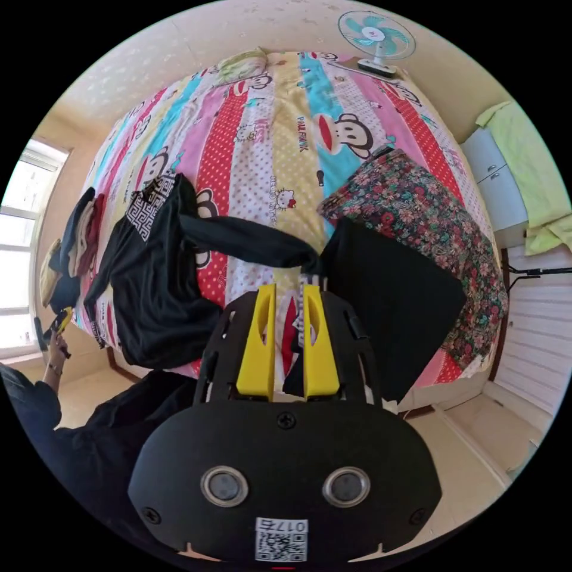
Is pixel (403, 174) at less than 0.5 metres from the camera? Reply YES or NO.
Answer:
YES.
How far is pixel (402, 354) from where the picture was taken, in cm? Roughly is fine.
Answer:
27
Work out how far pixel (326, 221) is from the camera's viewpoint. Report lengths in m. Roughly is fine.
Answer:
0.34
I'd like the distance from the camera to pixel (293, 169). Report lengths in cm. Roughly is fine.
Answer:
35
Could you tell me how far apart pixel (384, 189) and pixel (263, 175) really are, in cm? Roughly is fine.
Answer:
29
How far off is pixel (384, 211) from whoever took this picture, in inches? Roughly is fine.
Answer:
12
